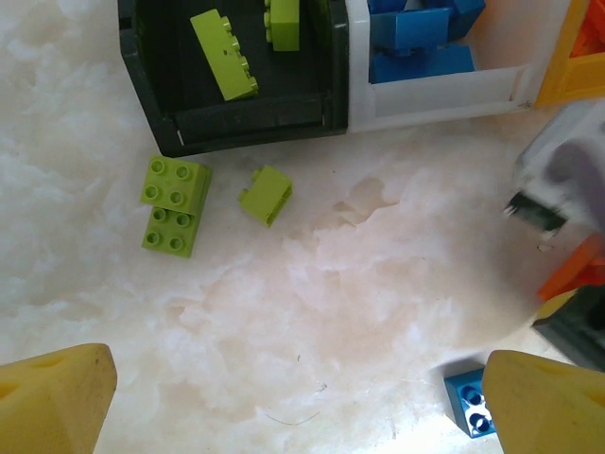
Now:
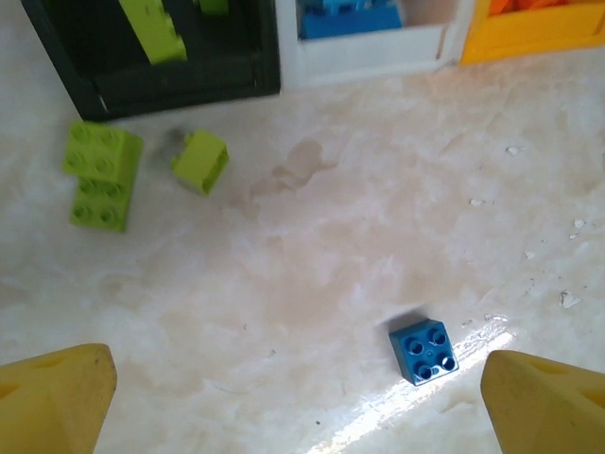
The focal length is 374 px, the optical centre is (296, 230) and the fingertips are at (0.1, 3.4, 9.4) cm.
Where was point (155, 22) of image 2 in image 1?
[231, 63]
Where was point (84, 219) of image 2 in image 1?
[156, 245]
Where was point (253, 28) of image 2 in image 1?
[325, 70]
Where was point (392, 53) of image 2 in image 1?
[462, 95]
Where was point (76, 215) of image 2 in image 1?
[148, 240]
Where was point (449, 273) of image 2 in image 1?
[512, 320]
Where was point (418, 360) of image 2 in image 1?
[476, 412]
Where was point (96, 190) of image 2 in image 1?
[169, 218]
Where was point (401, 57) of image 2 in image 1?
[472, 99]
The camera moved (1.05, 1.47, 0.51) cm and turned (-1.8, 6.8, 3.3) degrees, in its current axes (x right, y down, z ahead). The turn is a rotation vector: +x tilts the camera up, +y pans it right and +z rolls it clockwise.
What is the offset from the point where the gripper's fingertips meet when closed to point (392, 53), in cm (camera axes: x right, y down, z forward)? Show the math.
Match in image 1: (462, 95)
Lens distortion: small
Without the rotation = (462, 95) rotated by (1.8, -6.8, -3.3) degrees = (405, 80)
Disparity in y = 80 − 53 = 27 px
Pixels from centre = 80 − 230 = -150 px
Depth = (focal length × move down − pixels from centre × move ahead) ÷ disparity = (374 × 1.47 − (-150) × 0.51) ÷ 27 = (549.78 − (-76.5)) ÷ 27 = 626.28 ÷ 27 = 23.2 cm
Right of the camera ≈ 6.1 cm
Down from the camera ≈ -11.1 cm
Offset = (right, down, depth) − fingertips = (6.1, -11.1, 23.2) − (0.1, 3.4, 9.4) = (6.0, -14.5, 13.8) cm
Would the fingertips close on that exact spot? no
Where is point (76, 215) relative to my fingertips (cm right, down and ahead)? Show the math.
Match in image 1: (148, 240)
Lens distortion: small
Without the rotation = (148, 240) rotated by (1.8, -6.8, -3.3) degrees = (95, 239)
Disparity in y = 239 − 215 = 24 px
Pixels from centre = 239 − 230 = 9 px
Depth = (focal length × move down − pixels from centre × move ahead) ÷ disparity = (374 × 1.47 − 9 × 0.51) ÷ 24 = (549.78 − 4.59) ÷ 24 = 545.19 ÷ 24 = 22.7 cm
Right of the camera = (x − centre x) × depth ÷ focal length = (76 − 296) × 22.7 ÷ 374 = -13.4 cm
Down from the camera = (y − centre y) × depth ÷ focal length = (215 − 230) × 22.7 ÷ 374 = -0.9 cm
Offset = (right, down, depth) − fingertips = (-13.4, -0.9, 22.7) − (0.1, 3.4, 9.4) = (-13.5, -4.3, 13.3) cm
Would the fingertips close on that exact spot? no
